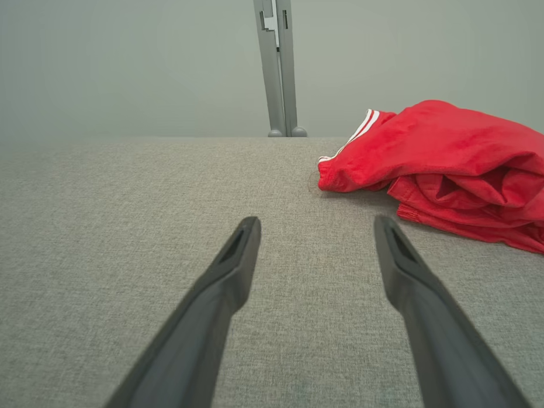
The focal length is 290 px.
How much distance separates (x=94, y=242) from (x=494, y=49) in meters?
0.76

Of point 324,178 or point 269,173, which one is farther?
point 269,173

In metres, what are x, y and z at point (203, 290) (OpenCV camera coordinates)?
(-0.018, 0.022, 0.078)

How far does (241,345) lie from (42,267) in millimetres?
189

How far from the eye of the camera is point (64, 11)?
2.166 feet

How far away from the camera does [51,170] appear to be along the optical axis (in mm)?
398

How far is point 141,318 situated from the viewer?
20.9 centimetres

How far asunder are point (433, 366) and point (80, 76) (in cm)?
92.1

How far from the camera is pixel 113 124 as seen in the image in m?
0.82

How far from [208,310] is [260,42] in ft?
2.18

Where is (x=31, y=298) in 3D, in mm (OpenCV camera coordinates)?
(-181, 72, 234)

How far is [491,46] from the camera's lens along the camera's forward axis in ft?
1.75

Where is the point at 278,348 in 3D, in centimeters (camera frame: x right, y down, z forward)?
(0.4, 9.0, 18.3)

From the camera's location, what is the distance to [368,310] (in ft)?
0.63

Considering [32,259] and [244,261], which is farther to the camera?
[32,259]

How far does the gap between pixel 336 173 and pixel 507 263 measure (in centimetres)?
15.8

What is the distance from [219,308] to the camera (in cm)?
7.5

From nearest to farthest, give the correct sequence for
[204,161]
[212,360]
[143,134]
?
[212,360], [204,161], [143,134]

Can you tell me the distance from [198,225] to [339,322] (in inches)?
5.95

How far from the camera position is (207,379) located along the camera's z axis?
0.07 m

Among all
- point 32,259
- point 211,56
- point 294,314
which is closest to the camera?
point 294,314

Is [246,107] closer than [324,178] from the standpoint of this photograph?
No

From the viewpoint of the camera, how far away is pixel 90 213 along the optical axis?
307mm
